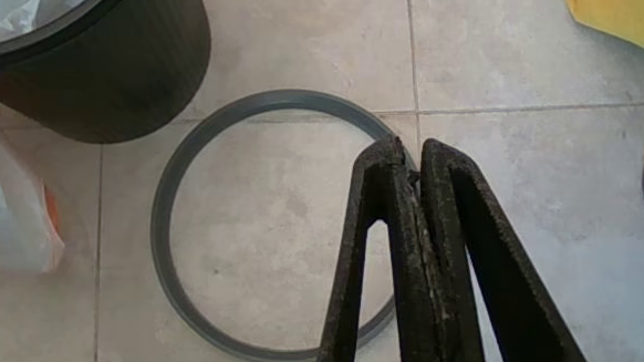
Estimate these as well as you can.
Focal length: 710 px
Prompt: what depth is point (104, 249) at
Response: approx. 25.6 in

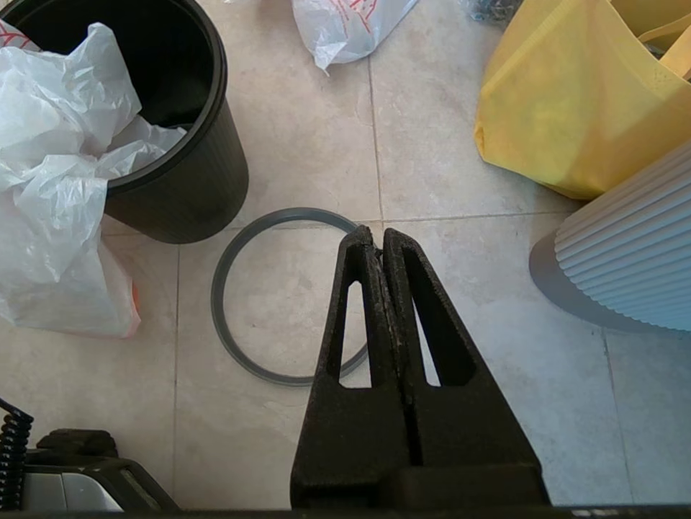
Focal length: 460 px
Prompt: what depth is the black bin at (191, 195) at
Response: approx. 20.2 in

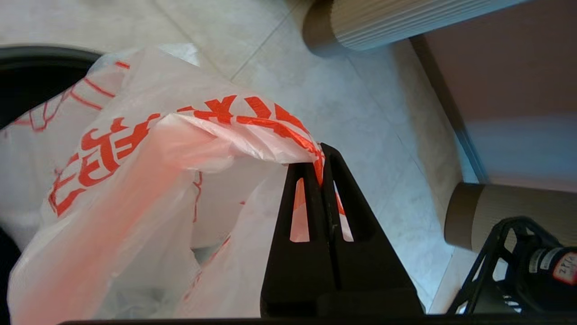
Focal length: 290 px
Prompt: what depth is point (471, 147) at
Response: approx. 40.2 in

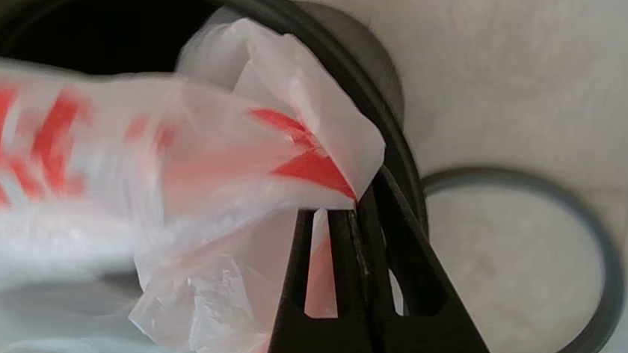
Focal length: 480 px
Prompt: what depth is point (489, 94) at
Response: approx. 15.4 in

